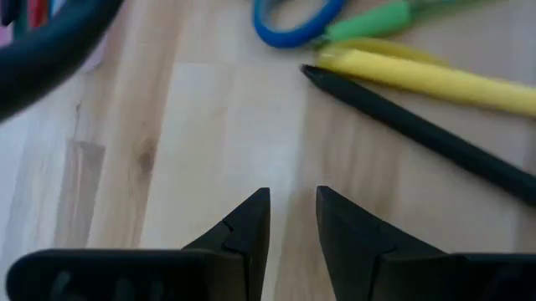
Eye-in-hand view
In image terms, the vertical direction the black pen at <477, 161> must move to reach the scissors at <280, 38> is up.
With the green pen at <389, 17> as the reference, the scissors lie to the left in the picture.
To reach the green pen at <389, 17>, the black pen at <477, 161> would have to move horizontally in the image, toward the left.
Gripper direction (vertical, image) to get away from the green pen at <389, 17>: down.
